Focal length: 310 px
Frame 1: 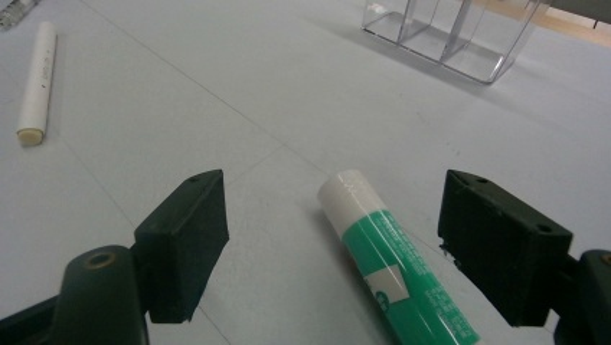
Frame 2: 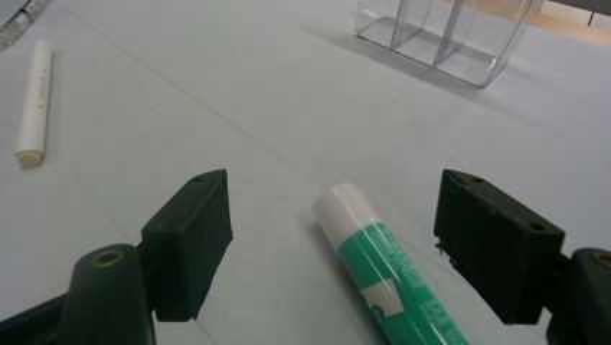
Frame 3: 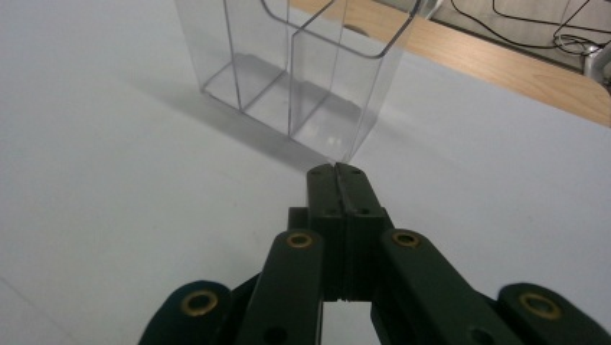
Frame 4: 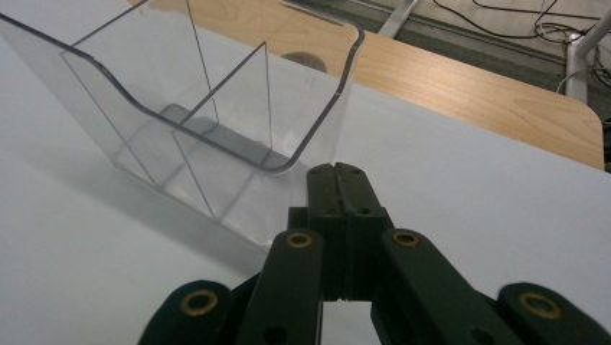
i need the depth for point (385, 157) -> 205 mm
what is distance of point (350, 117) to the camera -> 223 mm
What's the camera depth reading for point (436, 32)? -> 1336 mm
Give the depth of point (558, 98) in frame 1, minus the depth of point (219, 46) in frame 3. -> 35 mm
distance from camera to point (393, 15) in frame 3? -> 348 mm
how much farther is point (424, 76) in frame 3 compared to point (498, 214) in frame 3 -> 68 mm
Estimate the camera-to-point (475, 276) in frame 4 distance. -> 165 mm
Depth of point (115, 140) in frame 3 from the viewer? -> 208 mm
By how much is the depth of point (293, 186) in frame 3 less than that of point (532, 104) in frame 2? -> 36 mm
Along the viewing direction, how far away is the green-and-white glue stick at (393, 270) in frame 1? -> 120 mm
